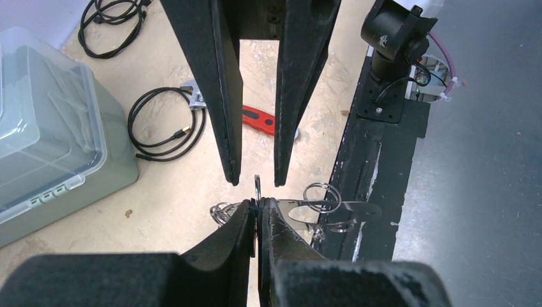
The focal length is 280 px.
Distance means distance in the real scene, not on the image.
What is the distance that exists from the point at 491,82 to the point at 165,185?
1.910 feet

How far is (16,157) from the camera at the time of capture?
0.330 meters

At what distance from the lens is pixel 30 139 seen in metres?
0.322

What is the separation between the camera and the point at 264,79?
1.760 feet

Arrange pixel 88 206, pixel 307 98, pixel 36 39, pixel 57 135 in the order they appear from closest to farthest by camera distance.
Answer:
pixel 307 98 < pixel 57 135 < pixel 36 39 < pixel 88 206

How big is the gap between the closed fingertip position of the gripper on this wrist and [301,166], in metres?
0.317

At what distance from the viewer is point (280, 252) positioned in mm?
78

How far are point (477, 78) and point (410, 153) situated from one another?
179mm

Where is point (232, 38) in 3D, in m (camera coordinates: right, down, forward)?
(-0.019, -0.053, 0.126)

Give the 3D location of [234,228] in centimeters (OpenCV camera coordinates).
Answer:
(-1.4, 2.7, 9.9)

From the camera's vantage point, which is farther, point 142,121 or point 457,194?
point 142,121

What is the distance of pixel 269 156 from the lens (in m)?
0.477

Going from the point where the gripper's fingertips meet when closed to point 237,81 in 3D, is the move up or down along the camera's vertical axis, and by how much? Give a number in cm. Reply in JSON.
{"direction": "up", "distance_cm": 5.9}

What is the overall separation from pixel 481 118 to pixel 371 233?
25.5cm

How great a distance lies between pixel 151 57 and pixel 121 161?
0.908ft

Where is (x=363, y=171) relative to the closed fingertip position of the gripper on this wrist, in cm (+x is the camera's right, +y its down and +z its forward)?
(14.9, 0.3, 28.8)

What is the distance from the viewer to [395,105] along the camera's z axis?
45.8 cm

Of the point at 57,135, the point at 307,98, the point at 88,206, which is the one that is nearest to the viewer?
the point at 307,98

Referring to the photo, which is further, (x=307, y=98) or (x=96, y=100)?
(x=96, y=100)

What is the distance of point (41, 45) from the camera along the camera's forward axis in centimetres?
39.9

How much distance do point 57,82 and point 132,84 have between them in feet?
0.665

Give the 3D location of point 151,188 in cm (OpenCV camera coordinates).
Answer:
(-21.9, 6.0, 49.2)

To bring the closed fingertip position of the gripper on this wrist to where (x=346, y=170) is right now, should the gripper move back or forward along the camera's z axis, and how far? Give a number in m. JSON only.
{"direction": "forward", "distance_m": 0.296}

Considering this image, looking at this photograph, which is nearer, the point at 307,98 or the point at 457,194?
the point at 307,98

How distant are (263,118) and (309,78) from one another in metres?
0.388

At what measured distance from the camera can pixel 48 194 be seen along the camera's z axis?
15.22 inches

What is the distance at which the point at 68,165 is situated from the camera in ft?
1.230
